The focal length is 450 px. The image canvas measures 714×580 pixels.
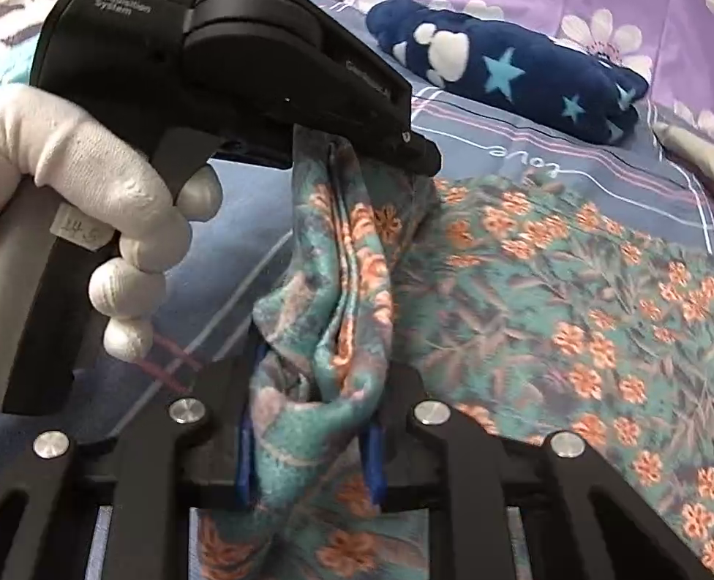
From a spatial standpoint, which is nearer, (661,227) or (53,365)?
(53,365)

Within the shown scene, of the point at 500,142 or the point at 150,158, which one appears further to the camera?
the point at 500,142

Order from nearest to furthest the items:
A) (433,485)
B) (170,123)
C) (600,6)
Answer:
(433,485)
(170,123)
(600,6)

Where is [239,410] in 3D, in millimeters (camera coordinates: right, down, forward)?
(-22, 24, 85)

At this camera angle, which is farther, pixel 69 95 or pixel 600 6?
pixel 600 6

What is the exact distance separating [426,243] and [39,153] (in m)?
0.205

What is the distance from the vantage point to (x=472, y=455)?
7.3 cm

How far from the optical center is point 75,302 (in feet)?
0.379

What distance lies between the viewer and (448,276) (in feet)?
0.793

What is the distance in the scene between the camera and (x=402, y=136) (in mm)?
155

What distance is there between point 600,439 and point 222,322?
18.7cm

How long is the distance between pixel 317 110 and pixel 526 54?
0.400 meters

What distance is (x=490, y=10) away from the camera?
0.839 meters

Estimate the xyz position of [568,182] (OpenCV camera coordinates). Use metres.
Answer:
(0.170, -0.079, 0.323)

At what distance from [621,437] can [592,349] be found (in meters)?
0.053

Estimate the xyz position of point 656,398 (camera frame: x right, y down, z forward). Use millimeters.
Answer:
(164, 66, 202)

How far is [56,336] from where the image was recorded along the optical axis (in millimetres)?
112

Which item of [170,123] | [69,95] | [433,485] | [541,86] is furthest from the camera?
[541,86]

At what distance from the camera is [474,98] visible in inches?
18.70

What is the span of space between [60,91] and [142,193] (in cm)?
4.3

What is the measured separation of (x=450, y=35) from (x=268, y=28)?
465mm

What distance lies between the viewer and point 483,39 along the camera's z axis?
1.463ft

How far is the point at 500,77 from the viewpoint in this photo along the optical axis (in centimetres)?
44.0
